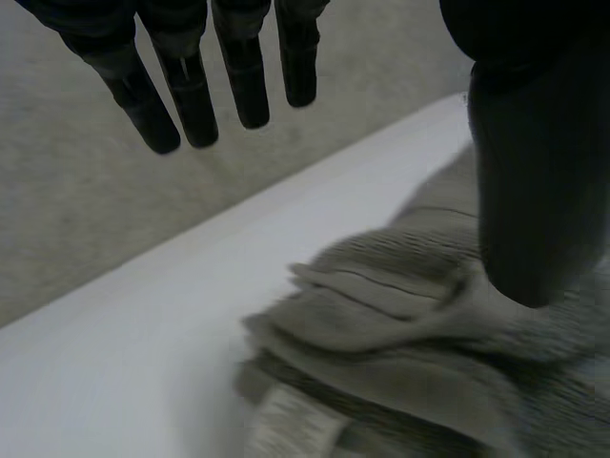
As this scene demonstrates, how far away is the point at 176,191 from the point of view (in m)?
0.643

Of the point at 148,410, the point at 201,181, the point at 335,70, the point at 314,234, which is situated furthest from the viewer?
the point at 335,70

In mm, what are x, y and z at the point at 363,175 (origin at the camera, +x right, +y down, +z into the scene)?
(85, -85, 555)

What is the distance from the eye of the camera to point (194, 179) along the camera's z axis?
2.156 feet

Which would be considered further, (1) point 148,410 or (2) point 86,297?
(2) point 86,297

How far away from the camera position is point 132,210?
0.612 meters

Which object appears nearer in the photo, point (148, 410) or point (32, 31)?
point (148, 410)

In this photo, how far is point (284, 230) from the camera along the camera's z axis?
471 mm

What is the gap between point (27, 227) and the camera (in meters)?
0.542

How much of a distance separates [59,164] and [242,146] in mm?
292

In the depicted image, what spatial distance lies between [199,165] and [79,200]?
7.69 inches

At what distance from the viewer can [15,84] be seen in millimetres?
513

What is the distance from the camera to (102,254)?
1.960ft

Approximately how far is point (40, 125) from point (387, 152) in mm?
529

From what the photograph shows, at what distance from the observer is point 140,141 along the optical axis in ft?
1.982

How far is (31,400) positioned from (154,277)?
0.206 metres

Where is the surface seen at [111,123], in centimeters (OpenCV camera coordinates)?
(-30.3, -16.9, 57.8)

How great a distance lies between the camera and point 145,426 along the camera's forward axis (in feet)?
0.896

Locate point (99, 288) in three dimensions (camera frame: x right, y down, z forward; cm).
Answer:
(-30.1, 8.2, 54.3)

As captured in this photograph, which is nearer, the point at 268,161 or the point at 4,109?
the point at 4,109

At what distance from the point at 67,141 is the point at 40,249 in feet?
0.544

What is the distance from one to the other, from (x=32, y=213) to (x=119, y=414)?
1.303 feet

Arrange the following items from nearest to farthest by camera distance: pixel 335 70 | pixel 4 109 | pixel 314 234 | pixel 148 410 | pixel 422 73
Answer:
1. pixel 148 410
2. pixel 314 234
3. pixel 4 109
4. pixel 335 70
5. pixel 422 73
